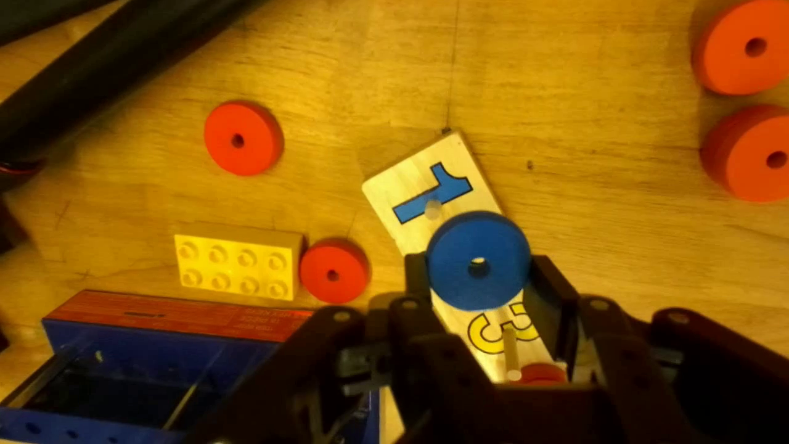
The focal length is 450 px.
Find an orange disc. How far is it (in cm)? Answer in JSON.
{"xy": [242, 134], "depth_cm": 21.6}
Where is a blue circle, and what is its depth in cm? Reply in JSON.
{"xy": [475, 284], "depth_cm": 16.4}
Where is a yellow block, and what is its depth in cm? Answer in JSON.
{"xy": [242, 264], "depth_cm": 23.1}
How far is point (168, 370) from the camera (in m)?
0.252
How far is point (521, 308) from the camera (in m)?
0.230
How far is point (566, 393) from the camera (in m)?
0.094
